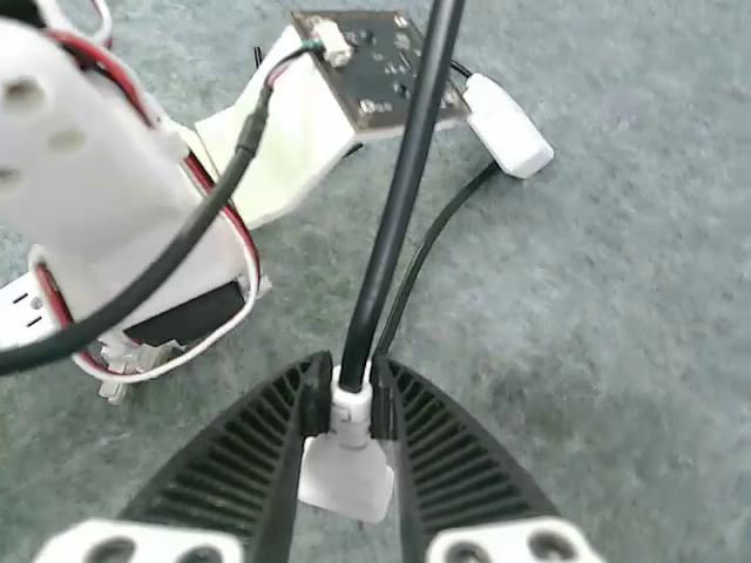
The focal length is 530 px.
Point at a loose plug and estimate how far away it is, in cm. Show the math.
Position in the image: (507, 123)
Opposite edges: (467, 81), (536, 171)
Size in the image = √((536 − 467)² + (171 − 81)²) = 113 px
Actual size ≈ 6.2 cm
Depth = focal length × actual size ÷ size in the image = 530 × 6.2 ÷ 113 = 29.1 cm
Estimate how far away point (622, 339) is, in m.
0.263
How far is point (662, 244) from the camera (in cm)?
28.2
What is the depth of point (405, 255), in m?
0.273
